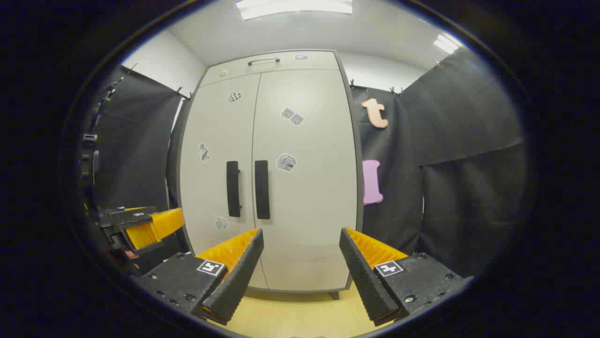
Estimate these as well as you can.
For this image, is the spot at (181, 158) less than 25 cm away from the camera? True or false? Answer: false
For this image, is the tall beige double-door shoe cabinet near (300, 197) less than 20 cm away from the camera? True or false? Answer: false
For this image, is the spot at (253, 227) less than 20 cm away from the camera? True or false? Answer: false
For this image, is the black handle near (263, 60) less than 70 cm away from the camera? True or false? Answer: true
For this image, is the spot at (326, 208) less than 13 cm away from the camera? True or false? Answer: false
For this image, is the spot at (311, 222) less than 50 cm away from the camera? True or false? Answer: true
